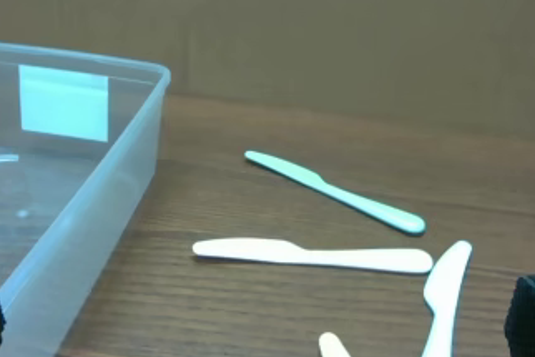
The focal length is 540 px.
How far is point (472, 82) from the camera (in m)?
0.610
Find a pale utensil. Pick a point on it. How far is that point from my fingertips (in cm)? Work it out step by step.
Where the fingertips would meet: pixel (244, 308), depth ≈ 9.5 cm
Pale utensil: pixel (241, 248), depth ≈ 39.8 cm
Forward = object depth − fingertip depth = 39.8 − 9.5 = 30.3 cm
Right of the fingertips ≈ -0.3 cm
Down from the fingertips ≈ 6.7 cm
Total distance = √(forward² + right² + down²) = √(30.3² + (-0.3)² + 6.7²) = 31.0 cm
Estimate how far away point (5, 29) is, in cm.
63.9
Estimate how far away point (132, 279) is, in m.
0.364
